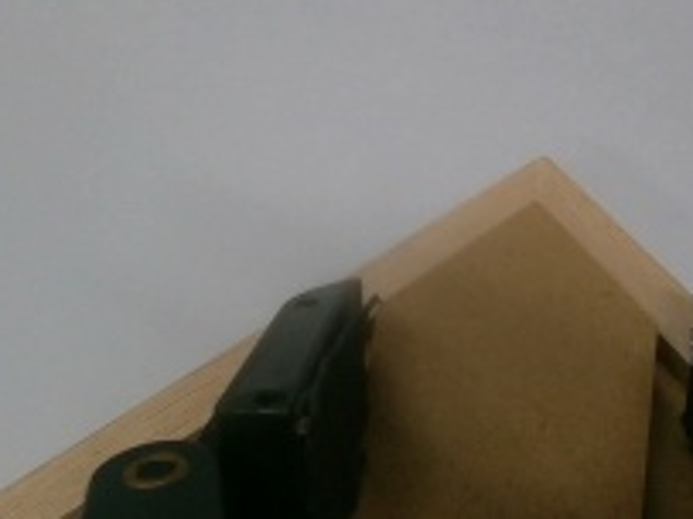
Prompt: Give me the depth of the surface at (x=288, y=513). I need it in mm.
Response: 73 millimetres.

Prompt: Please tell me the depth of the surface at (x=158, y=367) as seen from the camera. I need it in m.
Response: 0.155 metres.

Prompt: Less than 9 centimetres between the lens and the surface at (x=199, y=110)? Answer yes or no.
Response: No.

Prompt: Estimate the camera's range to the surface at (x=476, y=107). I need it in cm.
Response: 18.0 centimetres.

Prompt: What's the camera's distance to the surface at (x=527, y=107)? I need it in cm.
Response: 17.8 centimetres.

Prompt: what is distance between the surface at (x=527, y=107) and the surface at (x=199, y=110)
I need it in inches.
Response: 3.2 inches.

